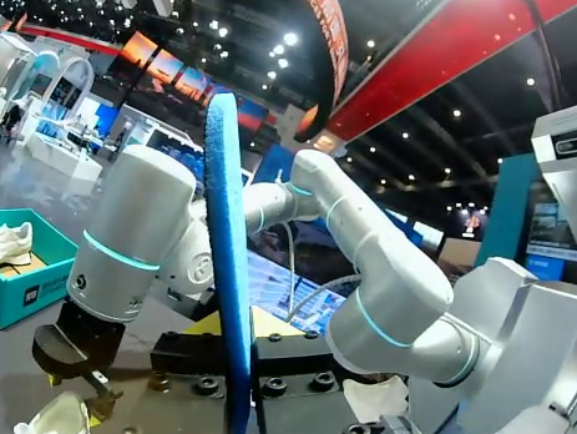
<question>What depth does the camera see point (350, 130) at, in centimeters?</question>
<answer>645.7 cm</answer>
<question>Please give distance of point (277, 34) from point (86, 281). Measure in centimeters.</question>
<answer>606.3 cm</answer>
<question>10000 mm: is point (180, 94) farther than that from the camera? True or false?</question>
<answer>False</answer>
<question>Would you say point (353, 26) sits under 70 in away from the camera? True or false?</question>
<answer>False</answer>
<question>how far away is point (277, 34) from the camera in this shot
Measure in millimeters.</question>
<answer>4743 mm</answer>
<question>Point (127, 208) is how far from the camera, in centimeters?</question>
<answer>21.4 cm</answer>
